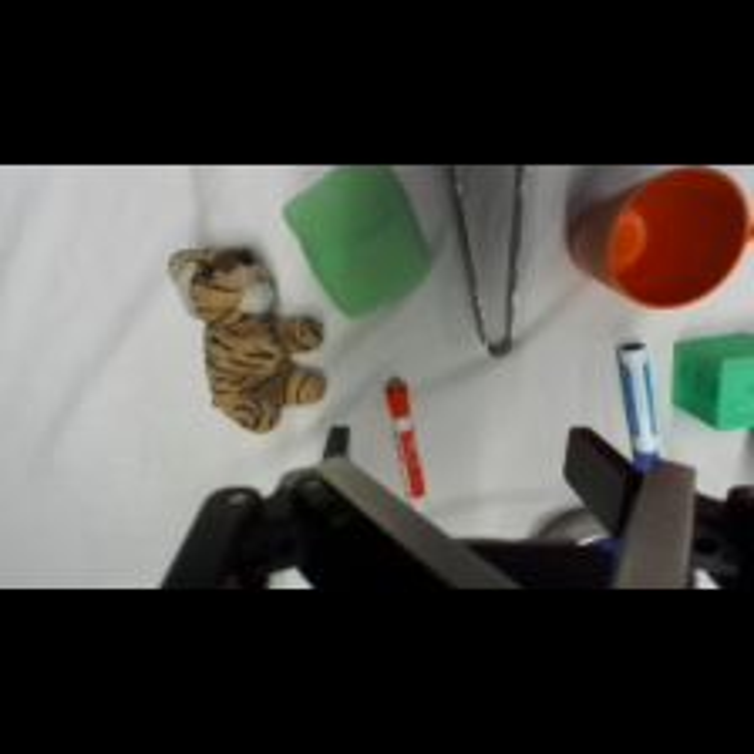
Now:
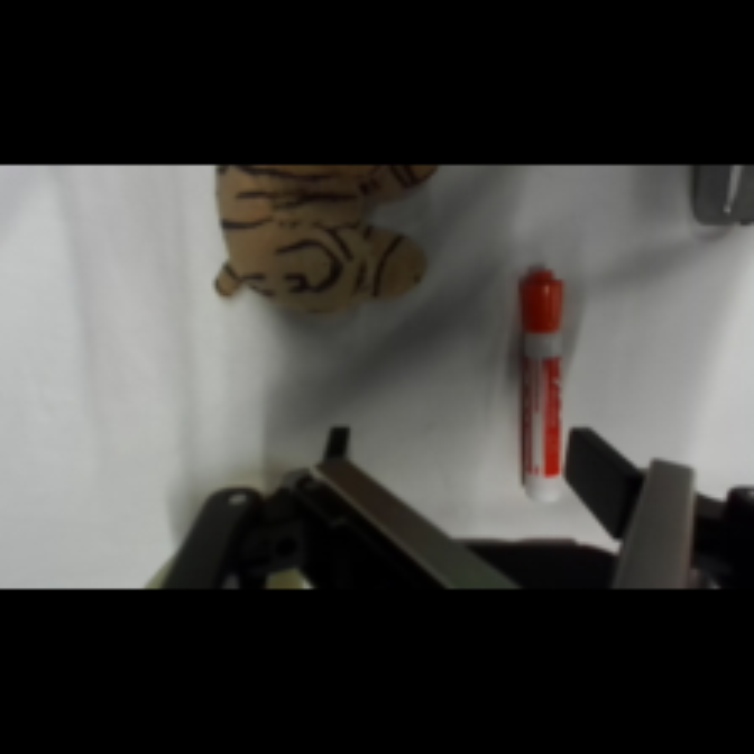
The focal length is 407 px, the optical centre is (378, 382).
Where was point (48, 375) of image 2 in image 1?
[124, 455]
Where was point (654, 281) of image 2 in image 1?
[464, 384]
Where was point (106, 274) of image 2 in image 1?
[152, 400]
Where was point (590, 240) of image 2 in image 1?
[422, 364]
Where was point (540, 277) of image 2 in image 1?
[393, 388]
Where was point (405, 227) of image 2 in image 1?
[314, 365]
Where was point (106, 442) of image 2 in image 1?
[157, 490]
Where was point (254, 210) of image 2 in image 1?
[222, 386]
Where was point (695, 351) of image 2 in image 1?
[497, 421]
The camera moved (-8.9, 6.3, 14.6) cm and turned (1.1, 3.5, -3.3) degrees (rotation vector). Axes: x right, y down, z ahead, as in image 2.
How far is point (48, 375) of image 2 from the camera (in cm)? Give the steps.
In image 1: (124, 455)
Lens distortion: small
Without the rotation = (124, 455) rotated by (-1.1, -3.5, 3.3) degrees = (83, 450)
Parallax in y = 450 − 375 = 75 px
Pixels from centre = 450 − 382 = 68 px
Depth = (focal length × move down − pixels from centre × move ahead) / parallax = (407 × 6.3 − 68 × 14.6) / 75 = (2564.1 − 992.8) / 75 = 1571.3 / 75 = 21.0 cm
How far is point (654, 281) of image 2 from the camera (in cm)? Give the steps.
In image 1: (464, 384)
Lens distortion: small
Without the rotation = (464, 384) rotated by (-1.1, -3.5, 3.3) degrees = (438, 396)
Parallax in x = 438 − 654 = -216 px
Pixels from centre = 438 − 378 = 60 px
Depth = (focal length × move right − pixels from centre × move ahead) / parallax = (407 × (-8.9) − 60 × 14.6) / (-216) = (-3622.3 − 876) / (-216) = -4498.3 / (-216) = 20.8 cm
